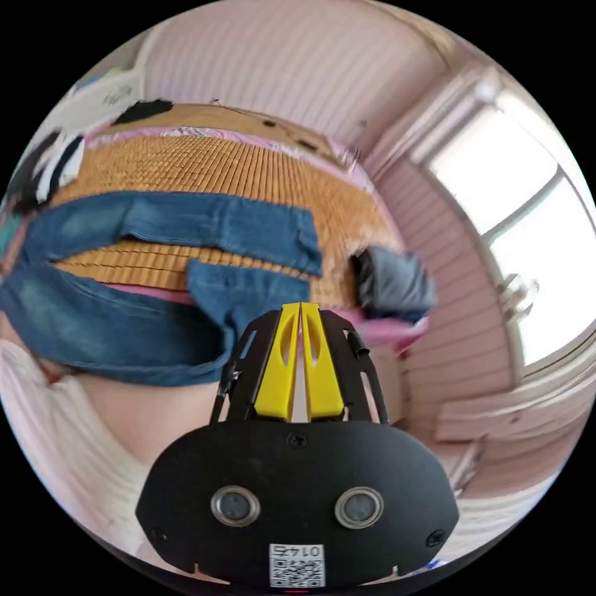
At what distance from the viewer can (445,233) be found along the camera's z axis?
0.984m

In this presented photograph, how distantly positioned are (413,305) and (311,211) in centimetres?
45.6

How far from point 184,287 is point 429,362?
4.985 ft

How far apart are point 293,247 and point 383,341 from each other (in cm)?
49.2

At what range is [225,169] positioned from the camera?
486 mm

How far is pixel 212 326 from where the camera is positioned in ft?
1.011

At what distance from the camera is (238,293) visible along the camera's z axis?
344 mm

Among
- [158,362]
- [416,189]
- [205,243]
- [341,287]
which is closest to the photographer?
[158,362]

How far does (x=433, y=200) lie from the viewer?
1.035 m

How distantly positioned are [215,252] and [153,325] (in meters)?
0.202

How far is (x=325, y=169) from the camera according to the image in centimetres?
81.0

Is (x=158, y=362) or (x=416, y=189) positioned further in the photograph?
(x=416, y=189)

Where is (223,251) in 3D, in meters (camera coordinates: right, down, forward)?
(-0.169, -0.118, 0.365)

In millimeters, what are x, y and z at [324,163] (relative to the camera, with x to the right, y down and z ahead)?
(162, -846, 847)

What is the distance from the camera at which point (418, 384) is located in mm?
1108

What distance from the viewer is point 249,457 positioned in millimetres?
38

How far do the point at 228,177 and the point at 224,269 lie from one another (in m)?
0.383

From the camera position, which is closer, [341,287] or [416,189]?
[341,287]

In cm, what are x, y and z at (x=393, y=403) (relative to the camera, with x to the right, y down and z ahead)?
(75.7, 78.1, 111.5)

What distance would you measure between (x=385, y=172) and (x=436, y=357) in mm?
1900

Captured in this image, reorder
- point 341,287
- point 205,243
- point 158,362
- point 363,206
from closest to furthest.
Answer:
point 158,362 < point 205,243 < point 341,287 < point 363,206

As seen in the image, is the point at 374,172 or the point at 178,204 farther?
the point at 374,172

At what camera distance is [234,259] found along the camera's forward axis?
0.370 meters
